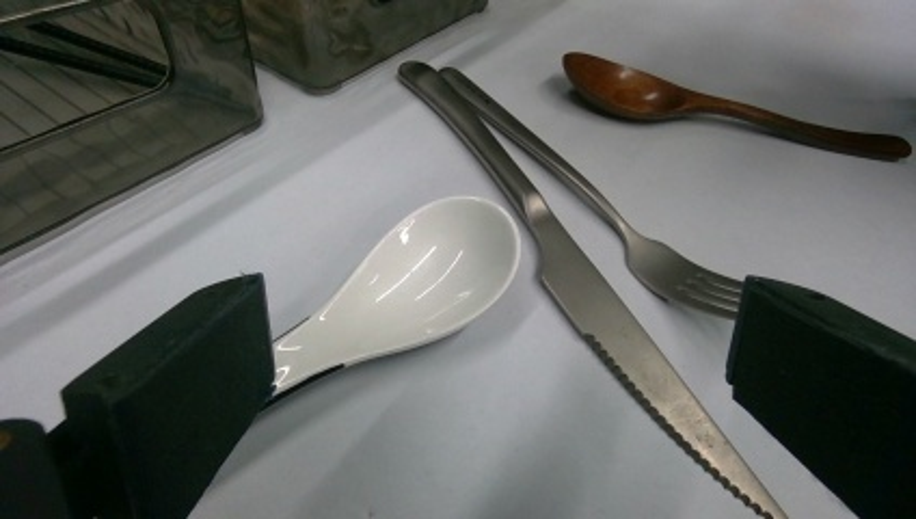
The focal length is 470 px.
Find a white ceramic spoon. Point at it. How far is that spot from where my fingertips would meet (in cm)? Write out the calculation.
Where the fingertips would meet: pixel (498, 290), depth ≈ 11.4 cm
White ceramic spoon: pixel (422, 277), depth ≈ 14.5 cm
Ahead = object depth - fingertip depth = 14.5 - 11.4 = 3.1 cm
Right of the fingertips ≈ -2.1 cm
Down from the fingertips ≈ -0.2 cm
Total distance = √(ahead² + right² + down²) = √(3.1² + (-2.1)² + (-0.2)²) = 3.7 cm
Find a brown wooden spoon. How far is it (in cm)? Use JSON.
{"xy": [692, 100], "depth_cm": 23.1}
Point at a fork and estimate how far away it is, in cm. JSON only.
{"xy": [636, 249], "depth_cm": 17.5}
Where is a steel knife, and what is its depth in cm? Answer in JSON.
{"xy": [603, 314], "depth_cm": 15.5}
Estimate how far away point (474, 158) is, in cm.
20.2
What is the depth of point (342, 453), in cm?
12.1
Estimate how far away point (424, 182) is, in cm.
18.9
